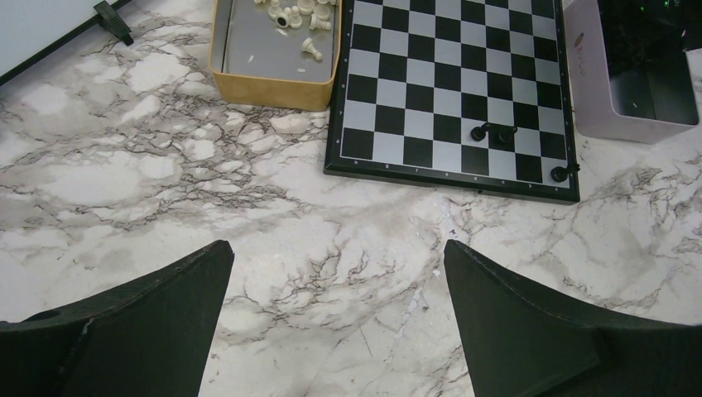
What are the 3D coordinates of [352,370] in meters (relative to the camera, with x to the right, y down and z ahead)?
(-0.002, 0.153, 0.325)

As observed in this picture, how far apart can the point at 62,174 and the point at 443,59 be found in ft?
1.315

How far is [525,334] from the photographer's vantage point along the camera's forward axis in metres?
0.081

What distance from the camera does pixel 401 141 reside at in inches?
14.61

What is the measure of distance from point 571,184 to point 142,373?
42.7cm

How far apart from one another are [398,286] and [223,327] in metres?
0.166

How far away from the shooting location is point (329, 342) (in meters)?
0.328

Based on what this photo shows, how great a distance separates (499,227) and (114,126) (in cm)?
40.3

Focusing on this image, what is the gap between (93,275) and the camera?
310 millimetres

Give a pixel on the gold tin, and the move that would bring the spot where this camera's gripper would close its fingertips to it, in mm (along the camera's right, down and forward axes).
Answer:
(273, 89), offset (-70, -128, 195)

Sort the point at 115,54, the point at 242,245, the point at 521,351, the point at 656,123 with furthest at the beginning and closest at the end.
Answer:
the point at 656,123 → the point at 115,54 → the point at 242,245 → the point at 521,351

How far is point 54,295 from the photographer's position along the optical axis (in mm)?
301

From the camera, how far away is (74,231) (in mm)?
316

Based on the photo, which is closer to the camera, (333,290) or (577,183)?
(333,290)

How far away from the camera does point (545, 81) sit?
16.58 inches

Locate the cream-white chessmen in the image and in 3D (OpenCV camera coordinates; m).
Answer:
[311,50], at (-0.046, -0.165, 0.386)

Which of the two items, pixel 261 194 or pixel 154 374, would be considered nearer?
pixel 154 374

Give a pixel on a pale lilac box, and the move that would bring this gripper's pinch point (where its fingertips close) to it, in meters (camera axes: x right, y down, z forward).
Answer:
[629, 128], offset (0.323, -0.104, 0.257)

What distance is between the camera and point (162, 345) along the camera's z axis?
0.094 metres

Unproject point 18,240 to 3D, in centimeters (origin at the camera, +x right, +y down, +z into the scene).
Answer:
(-29.1, 3.2, 30.7)
